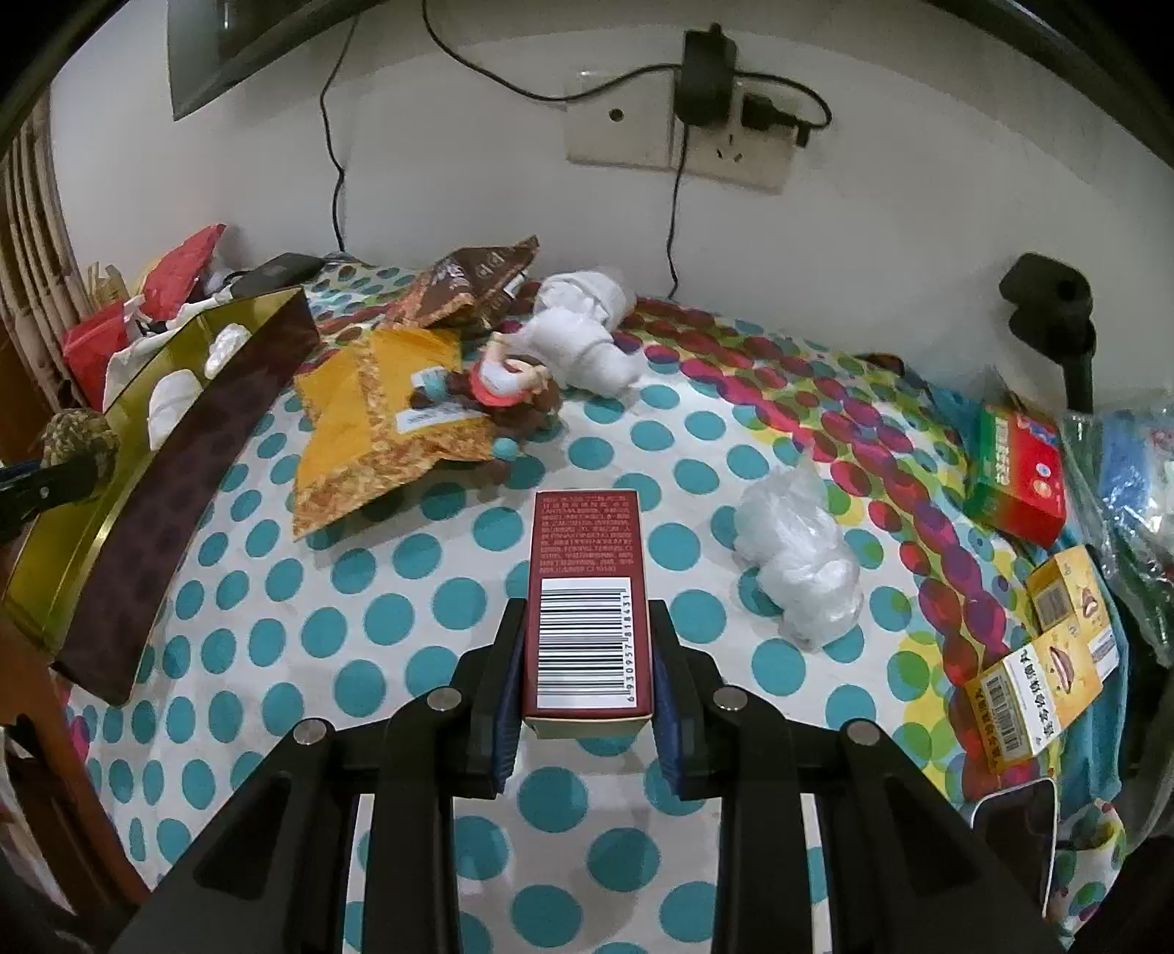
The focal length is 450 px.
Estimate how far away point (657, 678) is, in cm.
9.1
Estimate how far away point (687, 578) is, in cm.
19.1
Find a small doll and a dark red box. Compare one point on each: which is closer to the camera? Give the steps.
Small doll: pixel (514, 390), depth ~ 19.2 cm
Dark red box: pixel (587, 588), depth ~ 10.6 cm
Comparison: 10.6 < 19.2
Closer to the camera: dark red box
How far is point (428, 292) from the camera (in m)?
0.29
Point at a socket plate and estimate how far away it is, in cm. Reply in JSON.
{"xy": [624, 139], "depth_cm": 26.3}
